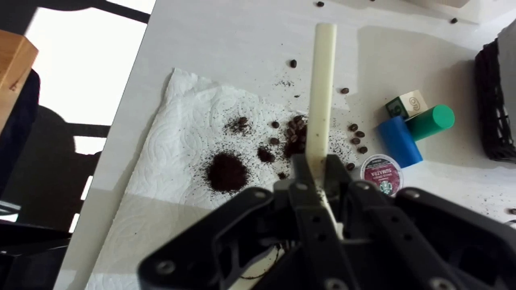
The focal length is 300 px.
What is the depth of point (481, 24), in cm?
45.4
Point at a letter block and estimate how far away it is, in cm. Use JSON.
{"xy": [406, 105], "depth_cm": 35.7}
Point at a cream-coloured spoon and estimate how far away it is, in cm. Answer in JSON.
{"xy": [321, 88], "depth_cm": 15.5}
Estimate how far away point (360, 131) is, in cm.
37.1
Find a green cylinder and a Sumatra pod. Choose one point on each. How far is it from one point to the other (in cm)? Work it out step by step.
Green cylinder: at (431, 122), depth ≈ 32.8 cm
Sumatra pod: at (382, 173), depth ≈ 31.1 cm
Gap across the image ≈ 8.2 cm
Depth gap = 32.8 - 31.1 = 1.7 cm
Distance = √(gap across the image² + depth gap²) = √(8.2² + 1.7²) = 8.4 cm
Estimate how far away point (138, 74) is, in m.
0.337
